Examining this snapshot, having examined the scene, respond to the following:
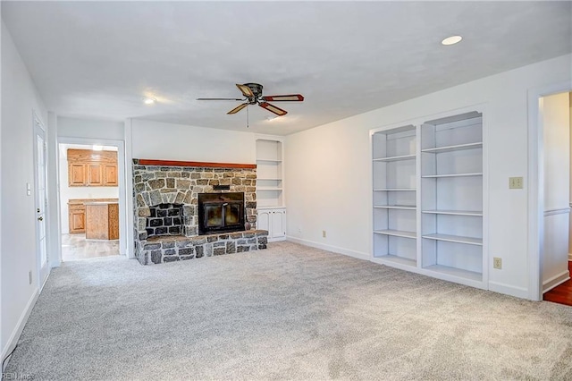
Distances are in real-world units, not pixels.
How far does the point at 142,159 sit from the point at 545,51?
18.4ft

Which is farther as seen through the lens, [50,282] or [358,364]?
[50,282]

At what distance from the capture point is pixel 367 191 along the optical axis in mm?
5281

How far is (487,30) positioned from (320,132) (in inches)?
150

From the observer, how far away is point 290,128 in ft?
21.2

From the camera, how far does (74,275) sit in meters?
4.66

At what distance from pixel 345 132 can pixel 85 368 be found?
4.84 meters

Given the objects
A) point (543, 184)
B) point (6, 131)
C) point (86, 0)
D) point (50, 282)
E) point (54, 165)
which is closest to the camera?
point (86, 0)

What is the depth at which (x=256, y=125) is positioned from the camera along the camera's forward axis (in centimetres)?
617

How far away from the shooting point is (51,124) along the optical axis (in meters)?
5.20

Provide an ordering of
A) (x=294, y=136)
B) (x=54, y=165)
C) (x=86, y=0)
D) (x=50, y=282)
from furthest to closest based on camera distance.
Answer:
(x=294, y=136) > (x=54, y=165) > (x=50, y=282) > (x=86, y=0)

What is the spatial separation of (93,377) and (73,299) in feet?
6.23

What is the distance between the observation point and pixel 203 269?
4.82 meters

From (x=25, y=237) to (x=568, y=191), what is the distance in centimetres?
621

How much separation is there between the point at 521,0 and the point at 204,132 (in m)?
5.29

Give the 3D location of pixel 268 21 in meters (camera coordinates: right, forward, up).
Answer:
(-0.13, 2.41, 1.27)

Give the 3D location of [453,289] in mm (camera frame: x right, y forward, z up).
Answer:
(1966, 3762, -1158)

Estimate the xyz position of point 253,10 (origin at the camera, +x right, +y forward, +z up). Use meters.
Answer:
(-0.23, 2.26, 1.27)

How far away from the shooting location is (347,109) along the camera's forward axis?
16.6 feet

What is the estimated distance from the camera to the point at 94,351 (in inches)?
95.3

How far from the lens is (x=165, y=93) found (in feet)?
13.5

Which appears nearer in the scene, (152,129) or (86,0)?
(86,0)

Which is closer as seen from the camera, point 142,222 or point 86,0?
point 86,0
